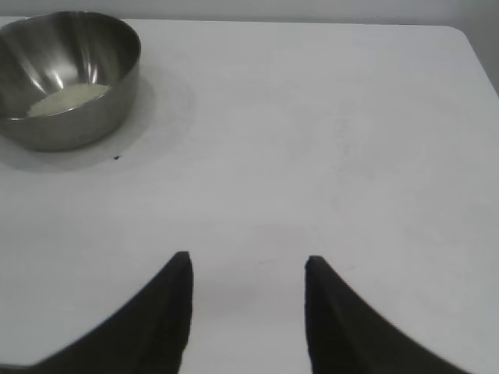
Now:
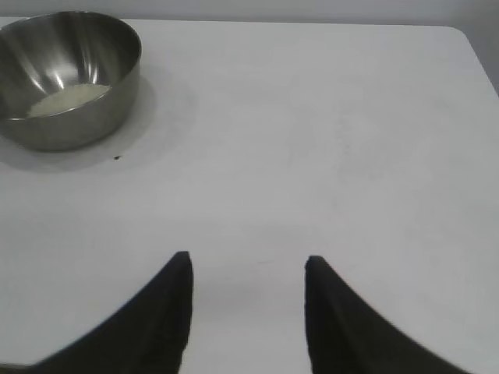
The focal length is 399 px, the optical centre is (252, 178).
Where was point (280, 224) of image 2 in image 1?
[280, 224]
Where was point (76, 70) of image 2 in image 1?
[75, 70]
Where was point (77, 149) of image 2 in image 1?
[77, 149]
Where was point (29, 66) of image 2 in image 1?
[28, 66]
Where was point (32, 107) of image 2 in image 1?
[31, 106]
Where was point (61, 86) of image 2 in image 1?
[61, 86]
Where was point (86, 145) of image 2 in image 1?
[86, 145]
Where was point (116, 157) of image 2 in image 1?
[116, 157]
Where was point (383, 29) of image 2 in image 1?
[383, 30]
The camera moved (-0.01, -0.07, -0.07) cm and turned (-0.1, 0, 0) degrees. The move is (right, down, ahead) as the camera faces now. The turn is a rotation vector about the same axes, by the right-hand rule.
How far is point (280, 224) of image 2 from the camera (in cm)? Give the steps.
Match in image 1: (280, 224)
Lens distortion: small
Without the rotation = (280, 224) rotated by (0.1, 0, 0) degrees = (280, 223)
Disparity in y = 223 - 224 = -1 px, too small to triangulate
Depth ≈ 37.5 cm
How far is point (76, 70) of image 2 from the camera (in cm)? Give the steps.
Match in image 1: (75, 70)
Lens distortion: small
Without the rotation = (75, 70) rotated by (0.1, 0, 0) degrees = (75, 69)
Disparity in x = 75 - 76 = -1 px, too small to triangulate
Depth ≈ 49.5 cm
